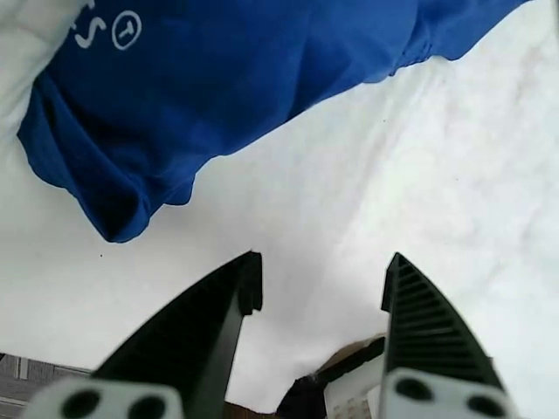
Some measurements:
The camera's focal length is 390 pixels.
please estimate depth for point x=106, y=86 Answer: 137 millimetres.
Work out how far point x=491, y=333 is from the camera's viewpoint. Answer: 252 millimetres.
So how far away from us is point x=328, y=186 in this picture? Answer: 201 millimetres.
Q: distance between point x=106, y=86 and point x=491, y=333? Answer: 256 millimetres.
Report the depth value at point x=17, y=222. Answer: 207 millimetres.
